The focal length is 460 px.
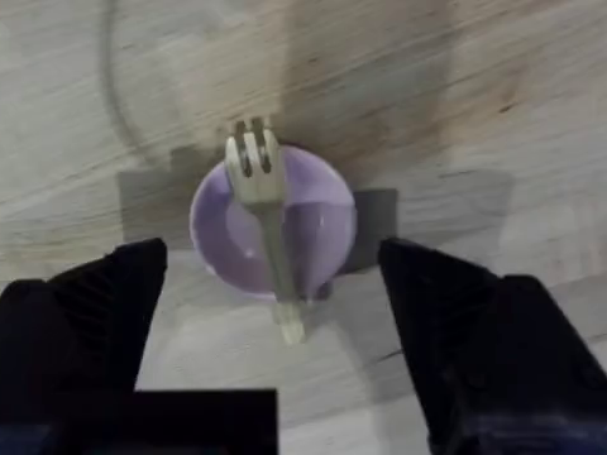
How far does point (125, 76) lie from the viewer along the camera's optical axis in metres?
0.199

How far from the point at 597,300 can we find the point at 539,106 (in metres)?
0.115

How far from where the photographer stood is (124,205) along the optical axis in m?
0.222

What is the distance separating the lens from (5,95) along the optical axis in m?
0.198

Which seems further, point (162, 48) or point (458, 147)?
point (458, 147)

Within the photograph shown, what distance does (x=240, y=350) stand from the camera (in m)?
0.260

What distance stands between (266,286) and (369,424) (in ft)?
0.392

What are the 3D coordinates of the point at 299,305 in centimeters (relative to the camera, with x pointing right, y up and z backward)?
(-0.3, -4.1, -24.7)

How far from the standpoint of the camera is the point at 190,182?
0.720ft

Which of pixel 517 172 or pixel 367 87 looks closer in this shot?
pixel 367 87

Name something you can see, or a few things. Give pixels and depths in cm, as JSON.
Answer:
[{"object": "wooden fork", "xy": [267, 228], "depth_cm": 21.6}, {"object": "pink plate", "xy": [321, 221], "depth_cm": 22.5}]

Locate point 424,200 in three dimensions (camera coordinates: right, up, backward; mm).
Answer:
(58, 13, -230)

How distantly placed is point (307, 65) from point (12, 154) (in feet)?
0.474

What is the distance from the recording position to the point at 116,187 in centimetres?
21.8

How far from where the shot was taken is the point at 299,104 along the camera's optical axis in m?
0.208

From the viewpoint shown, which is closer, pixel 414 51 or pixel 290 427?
pixel 414 51

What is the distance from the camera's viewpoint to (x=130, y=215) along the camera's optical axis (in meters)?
0.224

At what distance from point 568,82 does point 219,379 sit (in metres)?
0.232
